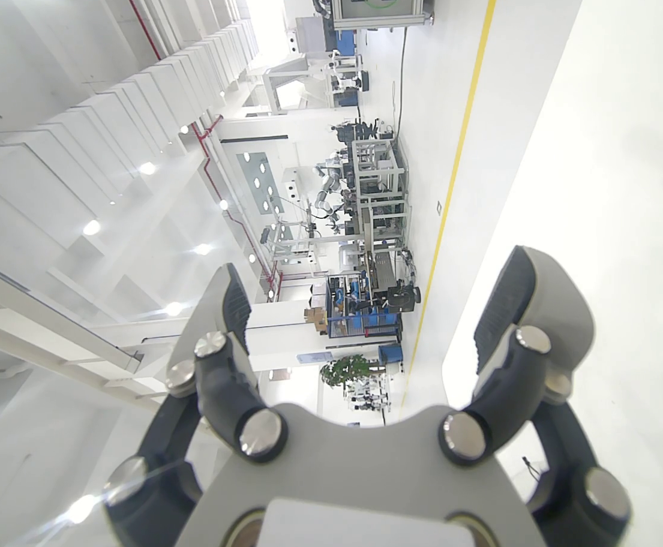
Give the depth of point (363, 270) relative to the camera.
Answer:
4.955 metres.
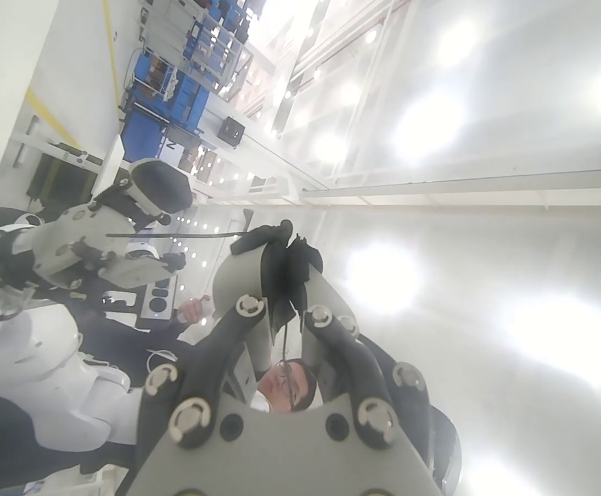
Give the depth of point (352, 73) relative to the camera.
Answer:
6.259 metres.
